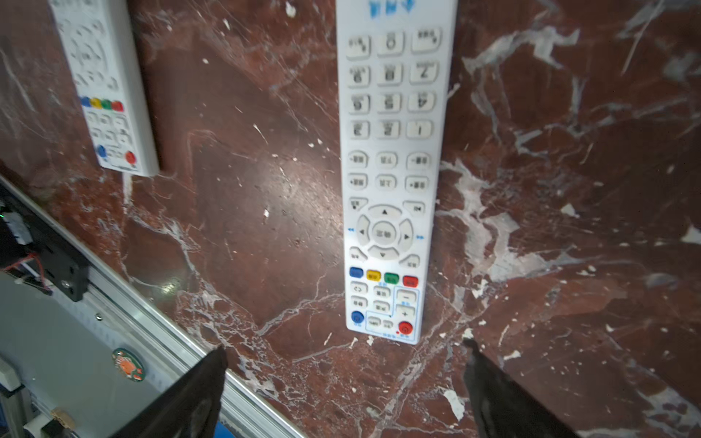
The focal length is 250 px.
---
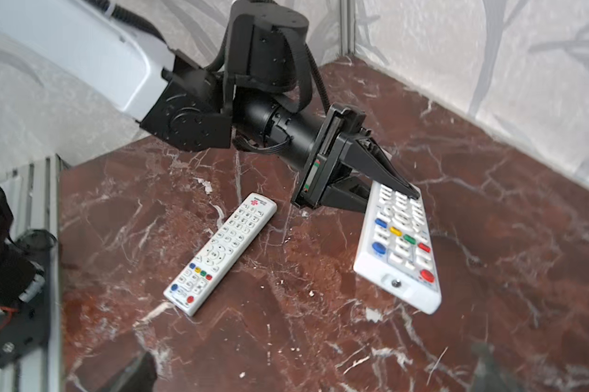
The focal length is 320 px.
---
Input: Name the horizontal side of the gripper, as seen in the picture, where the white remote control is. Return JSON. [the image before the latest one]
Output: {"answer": "left"}
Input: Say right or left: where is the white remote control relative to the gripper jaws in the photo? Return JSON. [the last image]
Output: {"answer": "right"}
